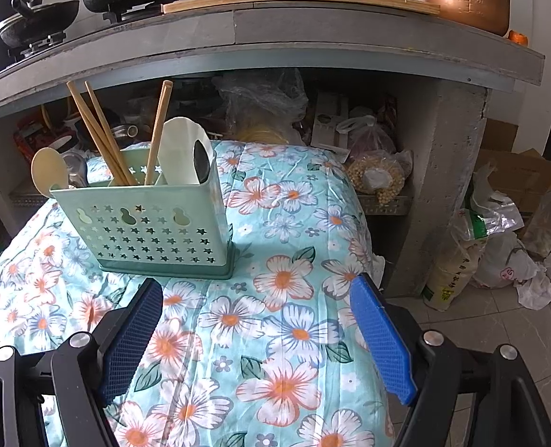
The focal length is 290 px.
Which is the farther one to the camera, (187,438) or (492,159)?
(492,159)

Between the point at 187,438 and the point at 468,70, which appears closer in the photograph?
the point at 187,438

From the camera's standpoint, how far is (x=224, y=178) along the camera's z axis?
44.0 centimetres

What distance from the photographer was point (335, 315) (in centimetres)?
27.8

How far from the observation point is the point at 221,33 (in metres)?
0.37

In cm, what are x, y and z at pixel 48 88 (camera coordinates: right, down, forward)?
(-49.6, -29.3, 44.7)

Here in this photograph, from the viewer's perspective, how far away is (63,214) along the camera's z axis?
396mm

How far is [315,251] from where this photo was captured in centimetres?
34.4

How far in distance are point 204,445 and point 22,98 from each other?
768mm

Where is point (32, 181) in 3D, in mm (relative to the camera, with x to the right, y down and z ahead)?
(-883, -138, 783)

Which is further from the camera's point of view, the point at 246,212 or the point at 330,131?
the point at 330,131

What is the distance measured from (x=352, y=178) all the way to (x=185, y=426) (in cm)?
58.7

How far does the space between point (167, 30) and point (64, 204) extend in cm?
31.7

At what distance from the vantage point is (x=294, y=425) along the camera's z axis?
0.20 meters

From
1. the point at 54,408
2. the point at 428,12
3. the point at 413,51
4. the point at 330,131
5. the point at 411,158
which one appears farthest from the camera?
the point at 330,131

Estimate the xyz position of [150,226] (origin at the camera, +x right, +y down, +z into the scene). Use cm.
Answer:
(-12.5, 0.4, 27.4)

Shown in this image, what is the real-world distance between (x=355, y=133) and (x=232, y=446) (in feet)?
2.33

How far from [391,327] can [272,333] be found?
0.669 feet

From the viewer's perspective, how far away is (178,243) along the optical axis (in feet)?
0.97

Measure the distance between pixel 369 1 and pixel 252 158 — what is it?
1.051 feet

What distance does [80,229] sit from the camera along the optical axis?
0.28 metres

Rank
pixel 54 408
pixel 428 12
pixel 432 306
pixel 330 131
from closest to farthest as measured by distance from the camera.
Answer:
pixel 54 408, pixel 428 12, pixel 330 131, pixel 432 306

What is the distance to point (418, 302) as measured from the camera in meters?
0.83
